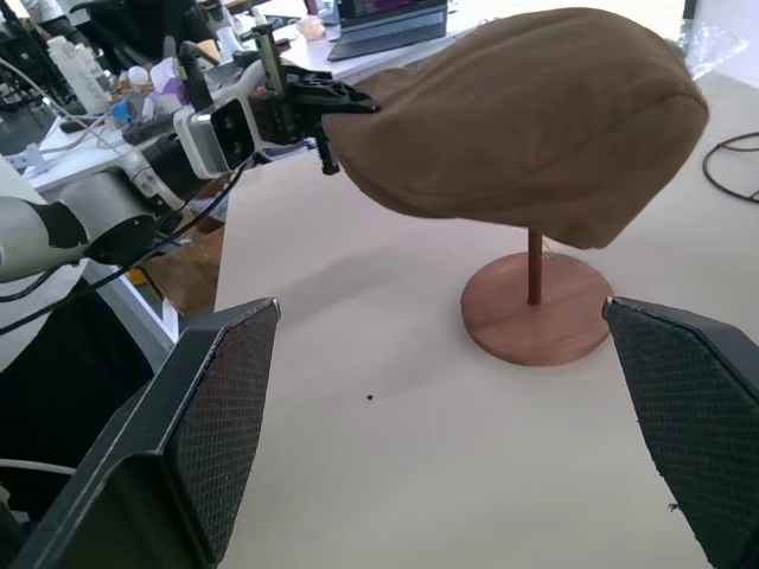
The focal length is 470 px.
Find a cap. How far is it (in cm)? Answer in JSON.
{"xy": [534, 119], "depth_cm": 28.8}
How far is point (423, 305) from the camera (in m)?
0.498
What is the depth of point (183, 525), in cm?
6.3
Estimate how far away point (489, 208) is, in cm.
31.6
